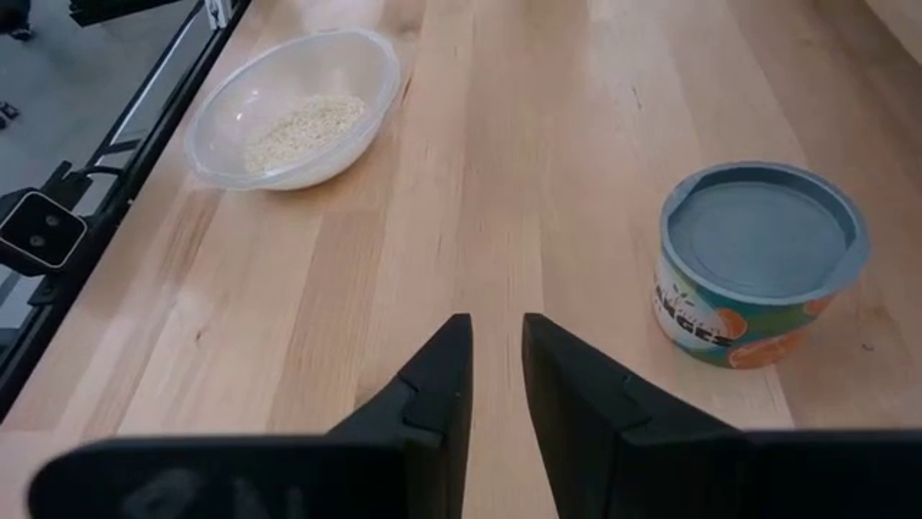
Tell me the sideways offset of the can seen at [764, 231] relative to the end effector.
Right by 10.4 cm
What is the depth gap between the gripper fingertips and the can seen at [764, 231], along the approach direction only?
7.2 cm
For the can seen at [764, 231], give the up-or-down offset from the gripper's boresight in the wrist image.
Up by 0.5 cm
